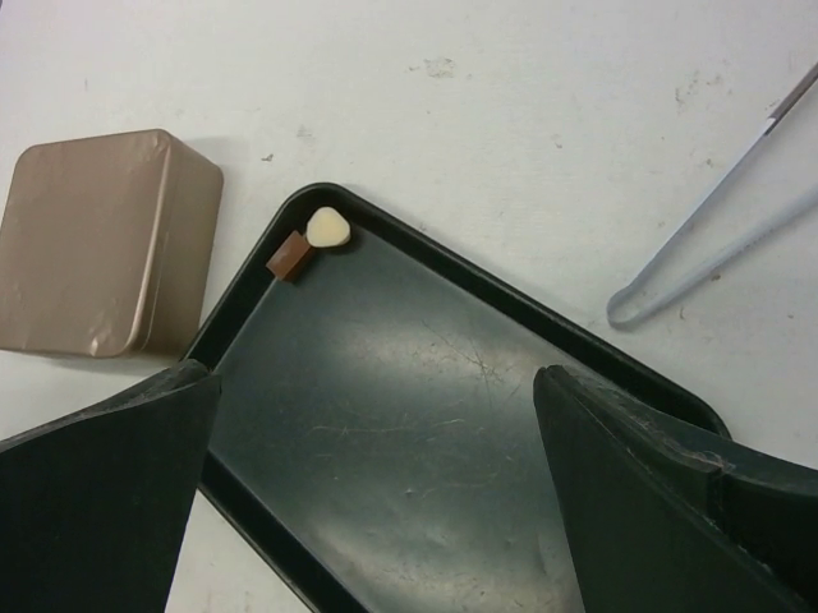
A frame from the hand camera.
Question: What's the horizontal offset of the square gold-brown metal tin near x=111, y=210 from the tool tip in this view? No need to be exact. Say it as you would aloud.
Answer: left twenty-one centimetres

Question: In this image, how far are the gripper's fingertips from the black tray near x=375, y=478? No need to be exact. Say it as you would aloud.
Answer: twenty-five centimetres

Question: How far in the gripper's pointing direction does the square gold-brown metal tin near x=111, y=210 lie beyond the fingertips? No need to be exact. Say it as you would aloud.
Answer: twenty-six centimetres

